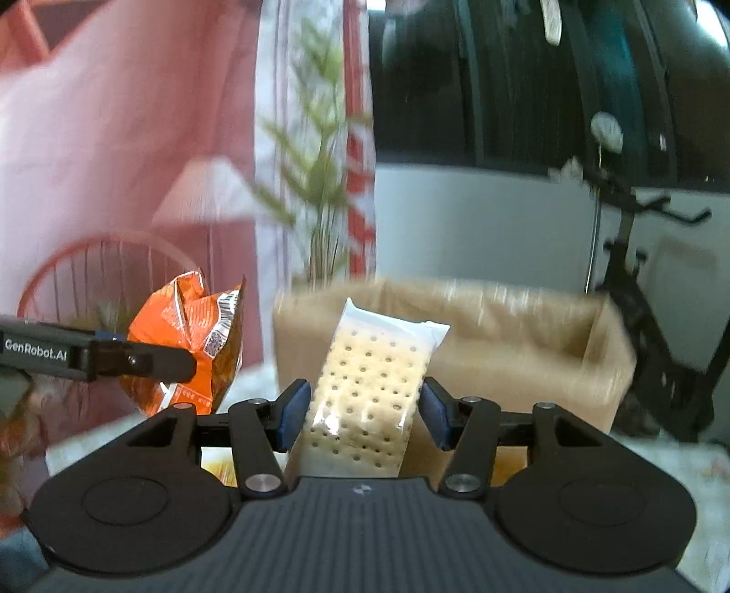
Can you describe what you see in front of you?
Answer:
My gripper is holding a clear-wrapped pack of pale crackers in front of an open brown cardboard box. On the left, another black gripper holds a shiny orange packet. Behind them are a tall leafy plant, a pinkish-red wall or curtain, a red chair, dark windows and a black piece of equipment with handlebars.
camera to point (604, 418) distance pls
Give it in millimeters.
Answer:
142 mm
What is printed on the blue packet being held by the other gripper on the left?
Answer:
The packet held by the gripper on the left is orange, not blue, and the only marking I can make out on it is a barcode-like pattern of stripes.
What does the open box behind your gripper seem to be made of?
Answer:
It seems to be made of brown cardboard.
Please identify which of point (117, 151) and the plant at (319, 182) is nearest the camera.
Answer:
point (117, 151)
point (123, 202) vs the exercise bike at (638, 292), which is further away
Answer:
the exercise bike at (638, 292)
